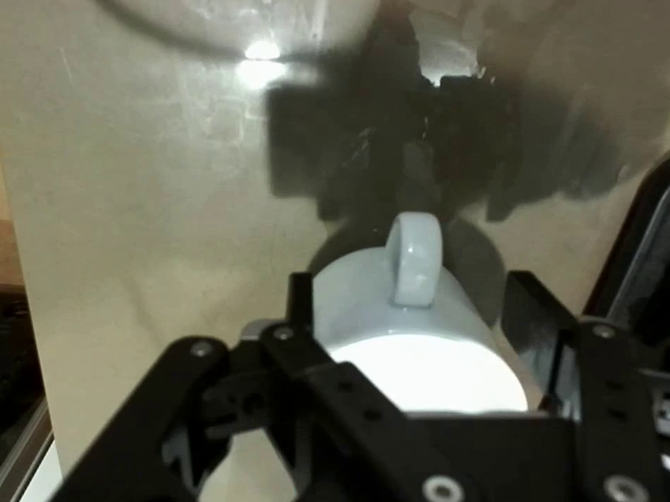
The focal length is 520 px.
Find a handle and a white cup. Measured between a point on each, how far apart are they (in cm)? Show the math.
Handle: at (414, 237), depth ≈ 15.7 cm
White cup: at (398, 324), depth ≈ 15.6 cm
Offset across the image ≈ 2.7 cm
Depth offset = 15.7 − 15.6 = 0.1 cm
Total distance = √(offset across the image² + depth offset²) = √(2.7² + 0.1²) = 2.7 cm
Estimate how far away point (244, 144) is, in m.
0.203
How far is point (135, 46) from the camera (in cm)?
18.6
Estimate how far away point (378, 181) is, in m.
0.210
